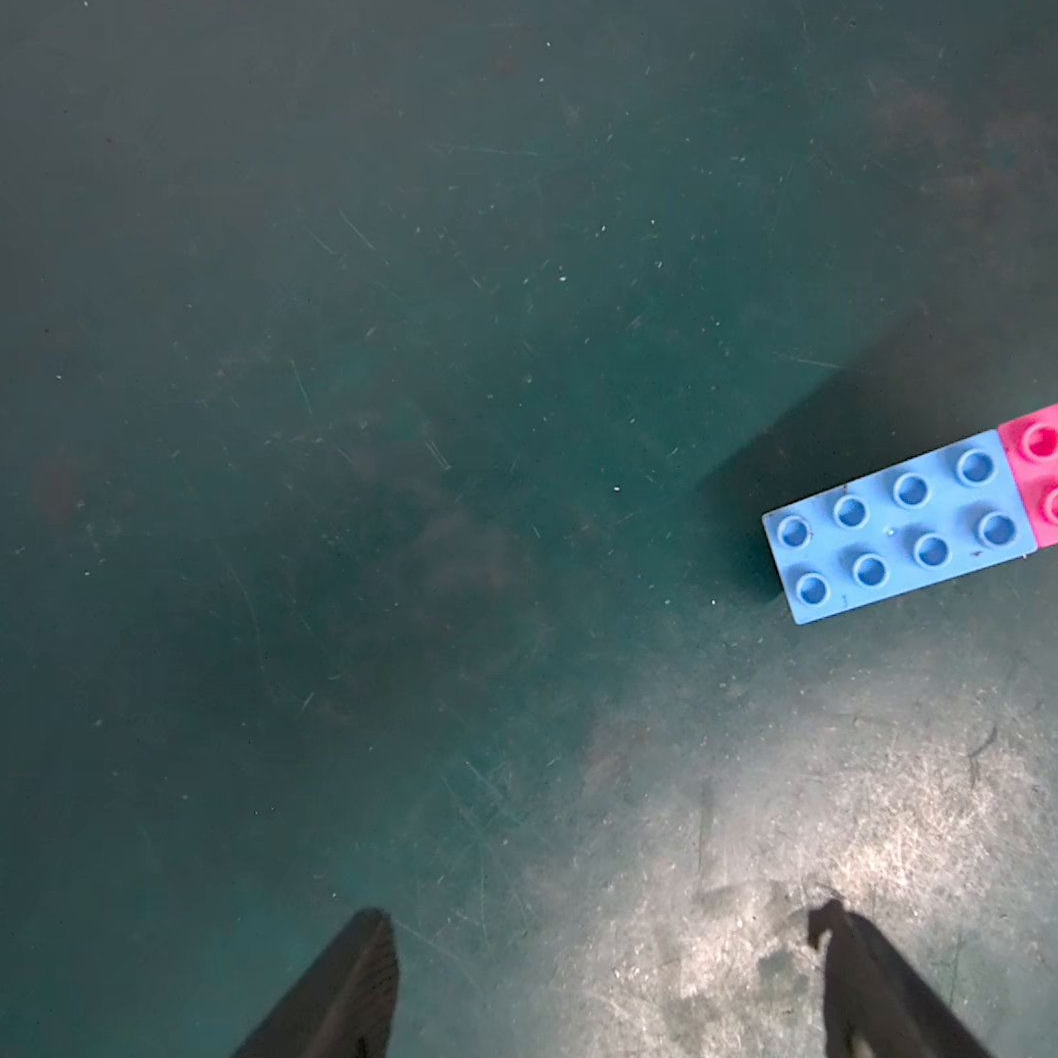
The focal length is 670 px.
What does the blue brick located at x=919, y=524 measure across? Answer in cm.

About 3.0 centimeters

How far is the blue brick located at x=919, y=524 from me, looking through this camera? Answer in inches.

About 6.7 inches

